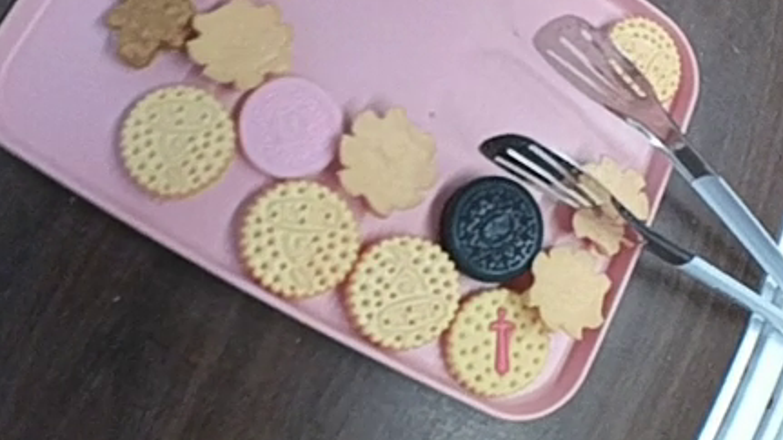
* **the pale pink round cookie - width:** 43 mm
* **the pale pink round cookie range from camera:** 250 mm
